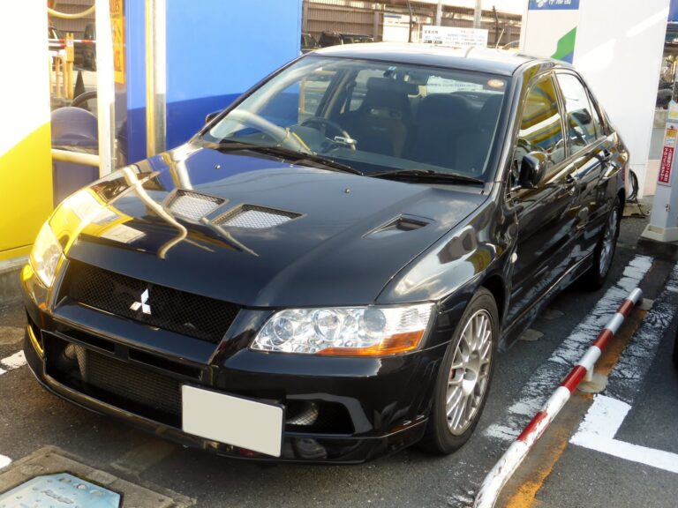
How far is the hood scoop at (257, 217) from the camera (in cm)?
271.6
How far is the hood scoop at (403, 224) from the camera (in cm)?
260.7
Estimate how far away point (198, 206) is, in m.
2.831
